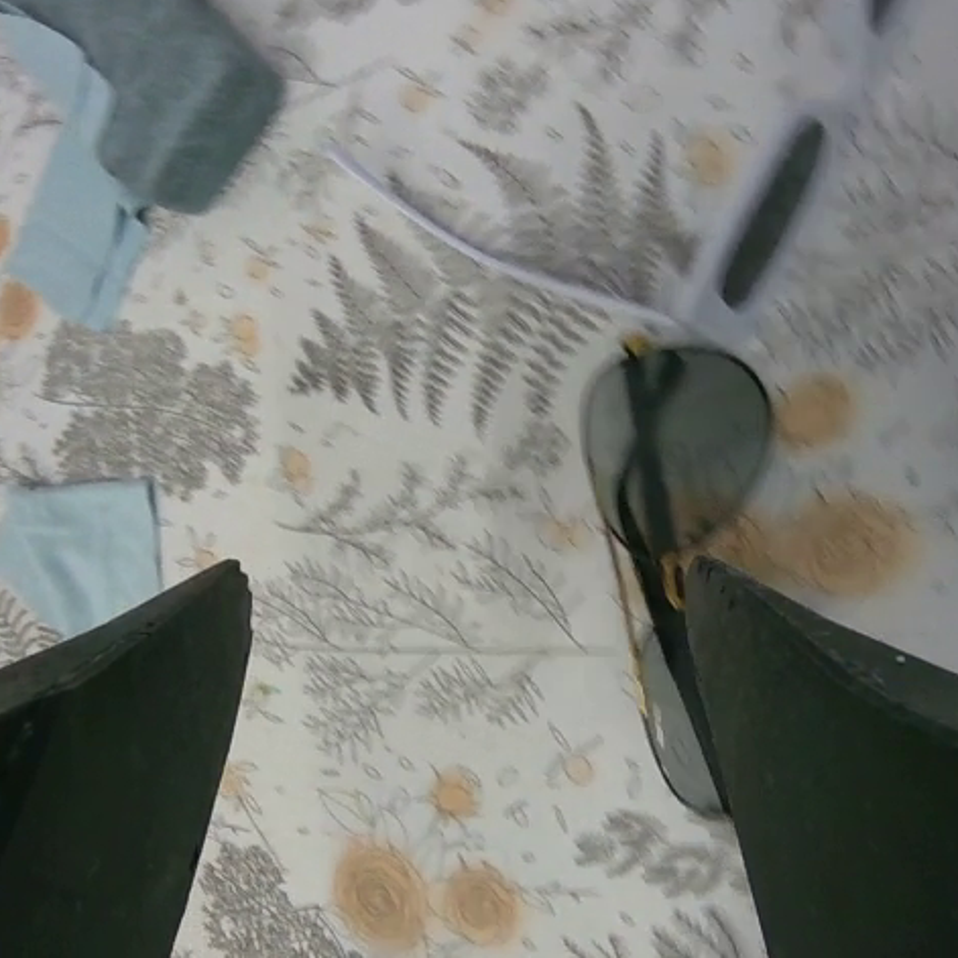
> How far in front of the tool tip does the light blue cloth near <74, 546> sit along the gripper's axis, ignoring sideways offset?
12.7 cm
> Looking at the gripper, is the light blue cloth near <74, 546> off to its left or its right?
left
